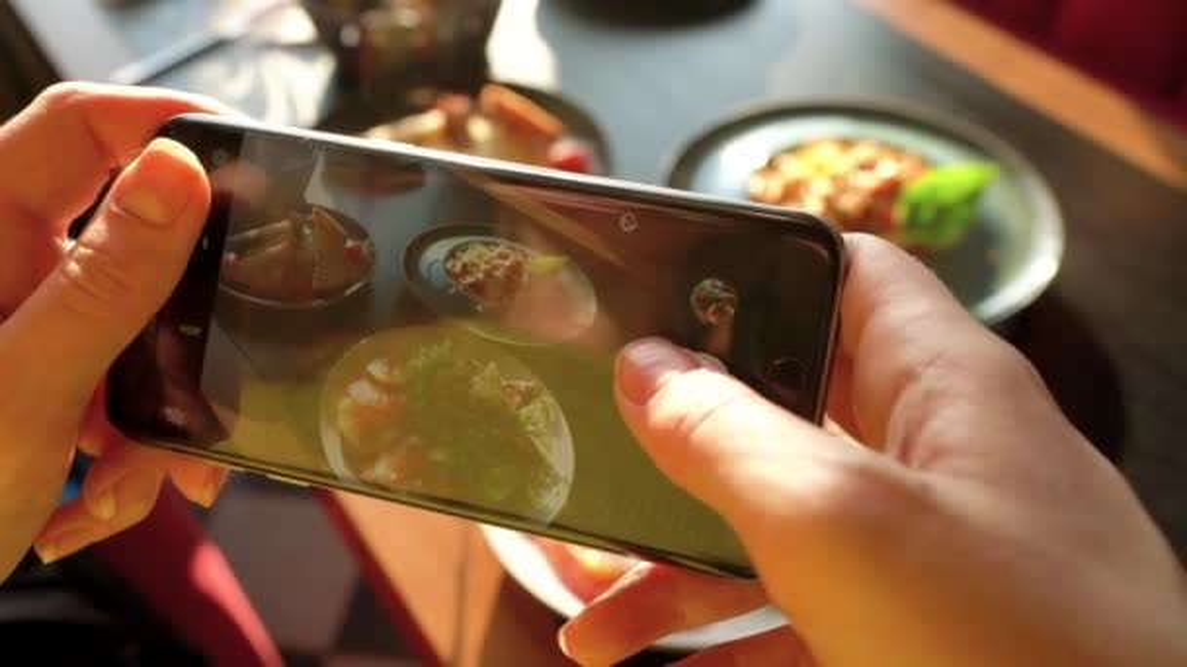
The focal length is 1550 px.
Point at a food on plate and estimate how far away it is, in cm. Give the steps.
Location: (875, 190)
Edges: (754, 172), (977, 205)
Span in pixels = sqrt((977 - 754)**2 + (205 - 172)**2) = 225 px
Actual span ~ 14.8 cm
Depth = focal length * actual span / span in pixels = 1550 * 14.8 / 225 = 102.0 cm
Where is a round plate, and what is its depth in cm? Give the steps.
Location: (938, 137)
Edges: (719, 125), (1063, 246)
Span in pixels = sqrt((1063 - 719)**2 + (246 - 125)**2) = 365 px
Actual span ~ 24.2 cm
Depth = focal length * actual span / span in pixels = 1550 * 24.2 / 365 = 102.8 cm
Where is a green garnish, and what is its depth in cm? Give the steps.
Location: (943, 203)
Edges: (902, 236), (994, 164)
Span in pixels = sqrt((994 - 902)**2 + (236 - 164)**2) = 117 px
Actual span ~ 7.5 cm
Depth = focal length * actual span / span in pixels = 1550 * 7.5 / 117 = 99.4 cm
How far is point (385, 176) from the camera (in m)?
0.721
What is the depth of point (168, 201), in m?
0.700
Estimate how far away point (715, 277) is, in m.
0.703
